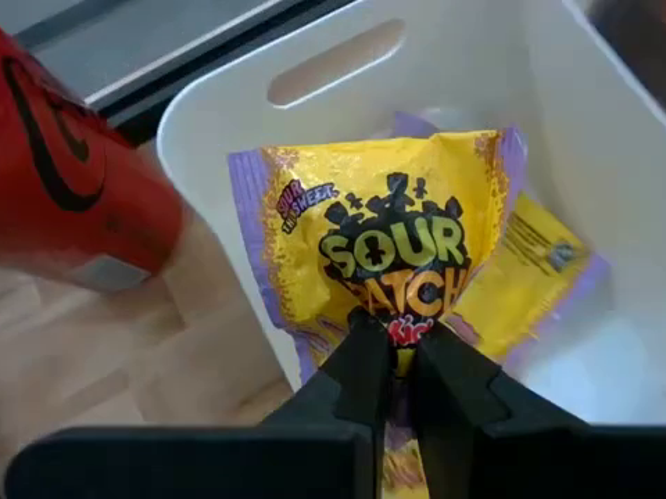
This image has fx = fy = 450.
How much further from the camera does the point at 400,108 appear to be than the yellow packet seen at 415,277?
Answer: 11.1cm.
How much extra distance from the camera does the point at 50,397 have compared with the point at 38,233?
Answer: 6.5cm.
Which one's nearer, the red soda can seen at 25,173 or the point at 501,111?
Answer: The red soda can seen at 25,173.
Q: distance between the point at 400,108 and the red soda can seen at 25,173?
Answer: 14.6cm.
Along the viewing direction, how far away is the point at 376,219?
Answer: 9.9cm.
